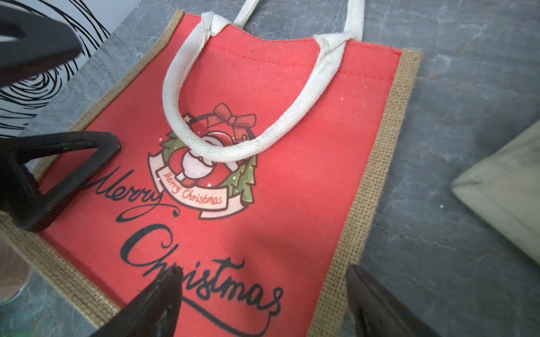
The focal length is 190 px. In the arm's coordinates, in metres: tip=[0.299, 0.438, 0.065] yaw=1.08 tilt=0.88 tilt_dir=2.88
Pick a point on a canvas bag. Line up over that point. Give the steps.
Canvas bag: pixel (257, 213)
Spot straight below the gripper: (281, 268)
Error right in the image ≈ -0.017 m
Error up in the image ≈ 0.035 m
Image right, in the arm's axes = (cos(yaw), sin(yaw)) = (cos(1.08), sin(1.08)) = (0.471, 0.882)
Image up, in the arm's axes = (-sin(yaw), cos(yaw)) = (-0.882, 0.471)
Move = error right · image right + error up · image up = -0.017 · (0.471, 0.882) + 0.035 · (-0.882, 0.471) = (-0.039, 0.001) m
New position = tip + move = (0.299, 0.438) + (-0.039, 0.001) = (0.260, 0.439) m
Distance to move = √((-0.039)² + 0.001²) = 0.039 m
Lined up before the move (within 0.02 m)? 0.039 ≥ 0.02, so no
